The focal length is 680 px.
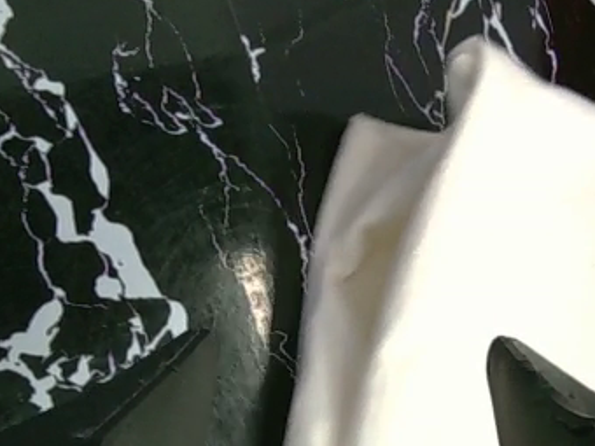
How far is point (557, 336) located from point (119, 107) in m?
0.183

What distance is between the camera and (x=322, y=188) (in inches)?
9.93

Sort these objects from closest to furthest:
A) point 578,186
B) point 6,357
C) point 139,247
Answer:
1. point 6,357
2. point 139,247
3. point 578,186

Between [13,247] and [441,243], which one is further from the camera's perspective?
[441,243]

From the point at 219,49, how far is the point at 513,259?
0.127 metres

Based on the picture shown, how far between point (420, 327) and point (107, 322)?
0.330 feet

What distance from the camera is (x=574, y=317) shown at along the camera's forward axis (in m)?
0.264

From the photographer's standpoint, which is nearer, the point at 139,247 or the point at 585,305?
the point at 139,247

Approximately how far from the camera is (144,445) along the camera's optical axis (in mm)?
103

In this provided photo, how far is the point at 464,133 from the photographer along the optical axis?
0.219 meters

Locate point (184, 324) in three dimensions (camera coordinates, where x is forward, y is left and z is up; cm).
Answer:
(21.7, 3.5, -3.2)

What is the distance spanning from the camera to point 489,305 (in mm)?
243

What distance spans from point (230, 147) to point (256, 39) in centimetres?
4.0

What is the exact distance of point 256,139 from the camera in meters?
0.238

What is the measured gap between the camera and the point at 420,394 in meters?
0.231

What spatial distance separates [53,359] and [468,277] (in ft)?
0.446

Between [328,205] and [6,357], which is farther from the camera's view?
[328,205]

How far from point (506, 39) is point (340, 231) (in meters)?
0.145

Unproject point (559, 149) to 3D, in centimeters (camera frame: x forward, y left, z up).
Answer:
(24.5, -9.6, 2.7)

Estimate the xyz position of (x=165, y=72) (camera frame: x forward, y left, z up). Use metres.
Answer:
(0.221, 0.041, 0.047)

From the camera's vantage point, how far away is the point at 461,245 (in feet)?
0.757

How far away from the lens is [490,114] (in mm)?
221

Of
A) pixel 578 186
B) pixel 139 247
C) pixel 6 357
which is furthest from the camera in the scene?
pixel 578 186
